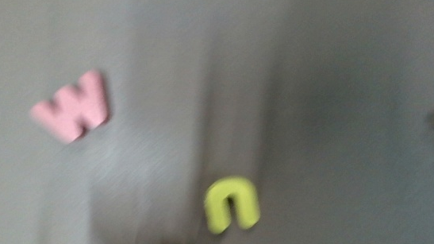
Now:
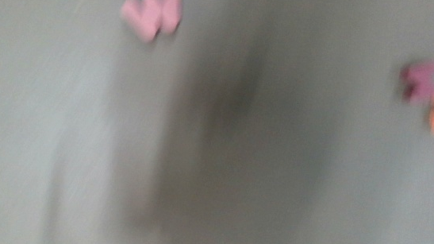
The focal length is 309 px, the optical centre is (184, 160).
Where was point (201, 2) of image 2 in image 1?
[137, 85]
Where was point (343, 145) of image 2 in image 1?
[375, 238]
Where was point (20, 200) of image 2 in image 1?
out of view
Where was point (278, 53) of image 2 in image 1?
[253, 130]
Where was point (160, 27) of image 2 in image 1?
[89, 125]
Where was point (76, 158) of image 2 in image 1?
out of view
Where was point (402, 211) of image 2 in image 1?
out of view
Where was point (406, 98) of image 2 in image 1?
out of view
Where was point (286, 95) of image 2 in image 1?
[275, 183]
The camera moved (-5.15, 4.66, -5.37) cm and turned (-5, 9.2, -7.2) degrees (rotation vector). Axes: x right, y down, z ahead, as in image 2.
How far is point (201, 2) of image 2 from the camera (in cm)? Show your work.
In image 1: (137, 85)
Lens distortion: small
With the camera's turn undone = (137, 85) rotated by (5, -9.2, 7.2) degrees = (95, 43)
Shift in x = 95 − 201 = -106 px
Pixels from centre = 95 − 184 = -89 px
Depth = (focal length × move right − pixels from centre × move ahead) / shift = (309 × (-5.15) − (-89) × (-5.37)) / (-106) = (-1591.35 − 477.93) / (-106) = -2069.28 / (-106) = 19.5 cm
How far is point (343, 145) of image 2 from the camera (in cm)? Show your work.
In image 1: (375, 238)
Lens distortion: small
With the camera's turn undone = (375, 238) rotated by (5, -9.2, 7.2) degrees = (301, 223)
Shift in y = 223 − 145 = 78 px
Pixels from centre = 223 − 160 = 63 px
Depth = (focal length × move down − pixels from centre × move ahead) / shift = (309 × 4.66 − 63 × (-5.37)) / 78 = (1439.94 − (-338.31)) / 78 = 1778.25 / 78 = 22.8 cm
